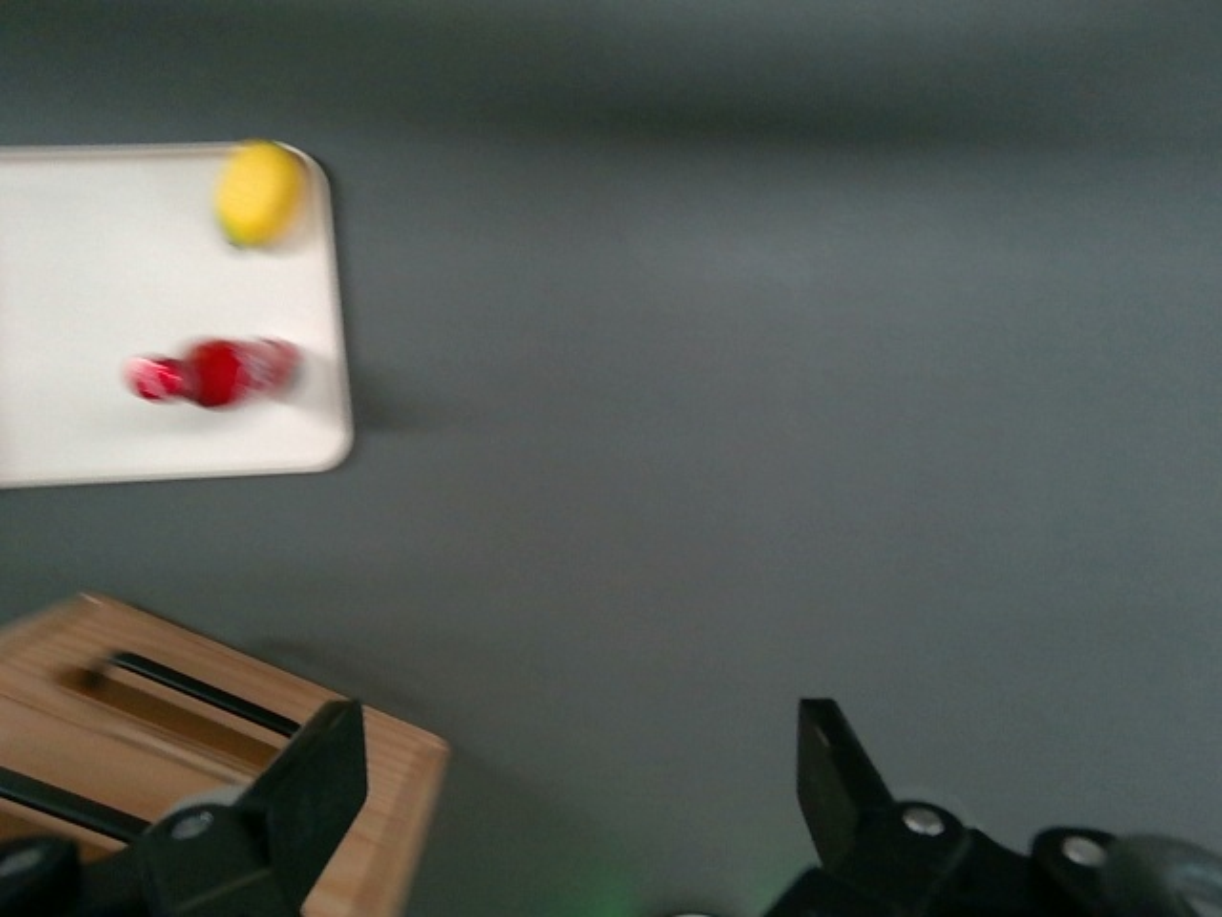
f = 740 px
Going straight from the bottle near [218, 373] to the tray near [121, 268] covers 19.2 cm.
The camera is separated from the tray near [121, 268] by 59.8 cm.
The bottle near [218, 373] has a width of 4.7 cm.
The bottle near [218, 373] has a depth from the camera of 50.2 cm.
